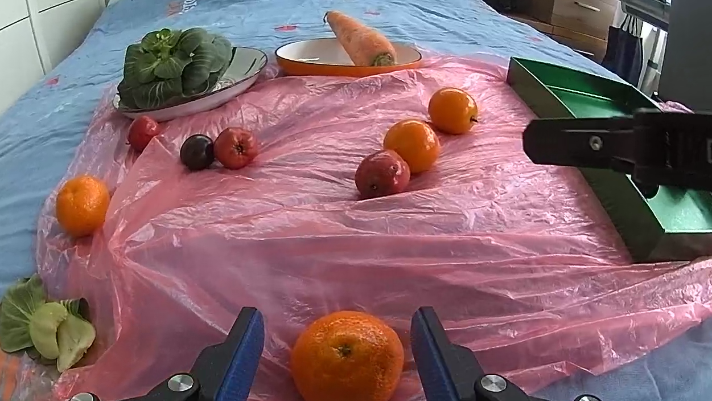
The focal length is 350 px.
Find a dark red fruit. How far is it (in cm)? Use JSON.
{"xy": [384, 173], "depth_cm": 20.1}
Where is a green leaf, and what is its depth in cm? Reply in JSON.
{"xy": [46, 319], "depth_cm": 14.2}
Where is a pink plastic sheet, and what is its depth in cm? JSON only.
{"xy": [530, 278], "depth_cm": 15.7}
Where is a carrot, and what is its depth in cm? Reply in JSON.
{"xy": [365, 44], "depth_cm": 34.7}
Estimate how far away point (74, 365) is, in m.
0.136
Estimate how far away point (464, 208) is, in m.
0.192
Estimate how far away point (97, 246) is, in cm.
18.1
